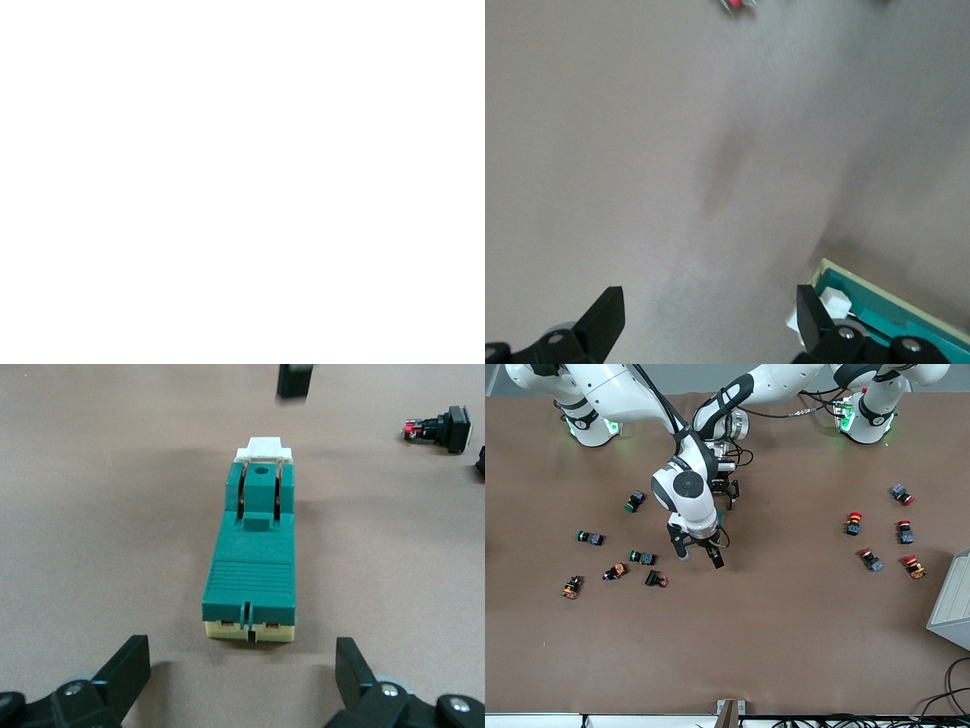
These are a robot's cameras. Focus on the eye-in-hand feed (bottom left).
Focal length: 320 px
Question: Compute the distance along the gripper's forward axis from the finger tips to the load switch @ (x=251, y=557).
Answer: Approximately 5mm.

